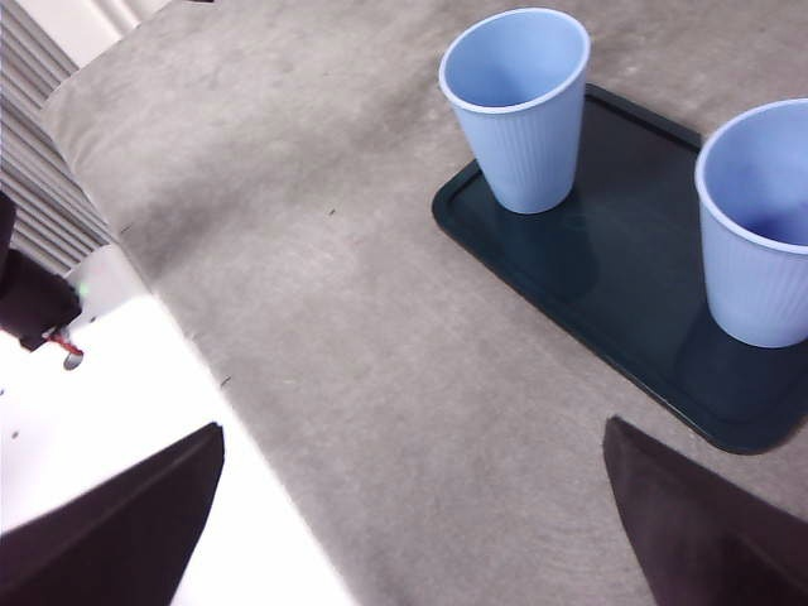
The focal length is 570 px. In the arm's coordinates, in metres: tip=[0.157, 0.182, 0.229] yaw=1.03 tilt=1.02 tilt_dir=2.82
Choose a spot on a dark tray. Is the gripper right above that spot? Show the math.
Dark tray: at (607, 261)
Spot straight below the gripper: (552, 590)
Error right in the image ≈ 0.062 m
Error up in the image ≈ 0.184 m
Image right, in the arm's axes = (cos(yaw), sin(yaw)) = (cos(1.03), sin(1.03)) = (0.515, 0.857)
Image up, in the arm's axes = (-sin(yaw), cos(yaw)) = (-0.857, 0.515)
Move = error right × image right + error up × image up = 0.062 × (0.515, 0.857) + 0.184 × (-0.857, 0.515) = (-0.126, 0.148) m
New position = tip + move = (0.157, 0.182) + (-0.126, 0.148) = (0.031, 0.330) m
Length of the move = √((-0.126)² + 0.148²) = 0.194 m
Lined up (within 0.02 m)? 0.194 ≥ 0.02, so no
